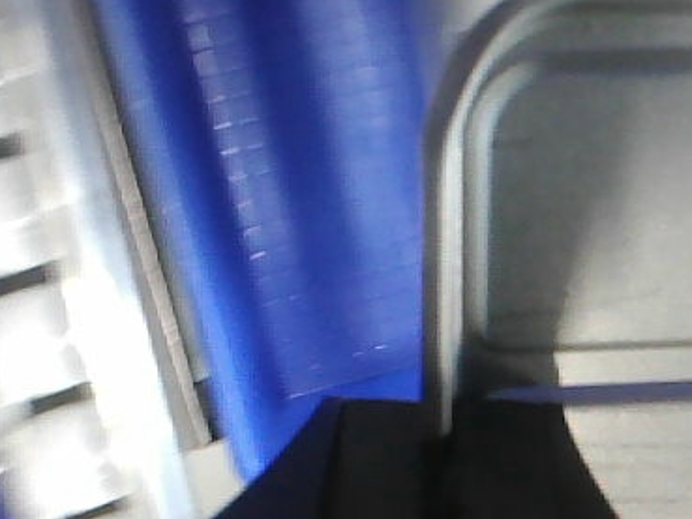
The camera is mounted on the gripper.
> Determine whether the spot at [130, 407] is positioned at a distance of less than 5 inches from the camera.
No
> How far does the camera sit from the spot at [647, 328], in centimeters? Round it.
It's roughly 13 centimeters from the lens.
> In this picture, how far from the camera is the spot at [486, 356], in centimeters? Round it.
12 centimeters from the camera.
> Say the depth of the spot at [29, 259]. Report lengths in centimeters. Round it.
Maybe 26 centimeters.
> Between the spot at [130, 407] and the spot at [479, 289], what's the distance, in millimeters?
Estimated: 162 millimeters.
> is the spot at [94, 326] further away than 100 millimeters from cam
Yes
